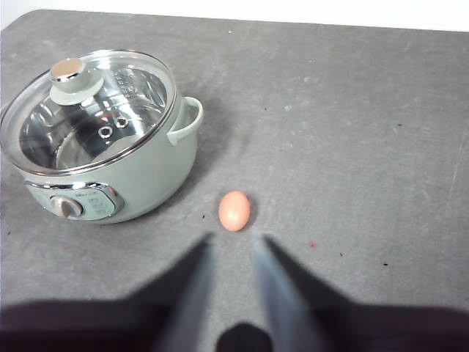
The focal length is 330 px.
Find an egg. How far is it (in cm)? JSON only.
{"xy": [235, 207], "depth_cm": 43.6}
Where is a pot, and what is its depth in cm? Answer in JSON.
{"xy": [98, 136], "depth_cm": 51.3}
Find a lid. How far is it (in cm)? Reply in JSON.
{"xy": [91, 109], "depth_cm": 49.9}
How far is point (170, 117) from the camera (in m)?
0.416
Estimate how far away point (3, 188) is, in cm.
54.8
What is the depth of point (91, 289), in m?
0.429
